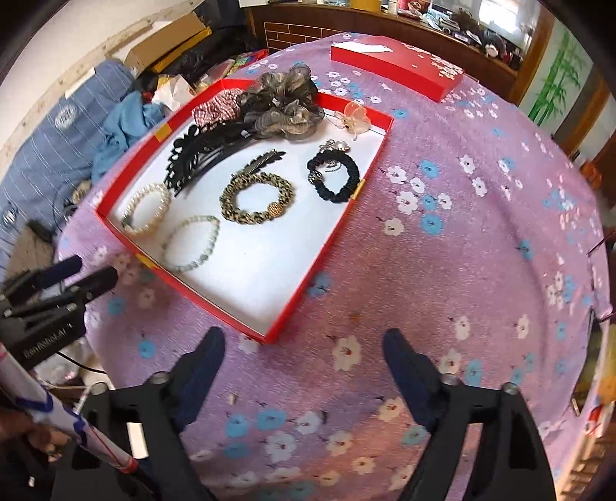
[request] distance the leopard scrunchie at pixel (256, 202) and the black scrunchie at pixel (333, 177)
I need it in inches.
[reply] 3.1in.
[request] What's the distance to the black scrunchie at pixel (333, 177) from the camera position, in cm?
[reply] 21.8cm.
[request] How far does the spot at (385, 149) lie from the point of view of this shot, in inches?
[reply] 9.4in.
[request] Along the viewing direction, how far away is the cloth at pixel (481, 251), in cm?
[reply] 19.3cm.
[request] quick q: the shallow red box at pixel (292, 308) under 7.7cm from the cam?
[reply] Nope.
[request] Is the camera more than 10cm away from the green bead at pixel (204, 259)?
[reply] Yep.
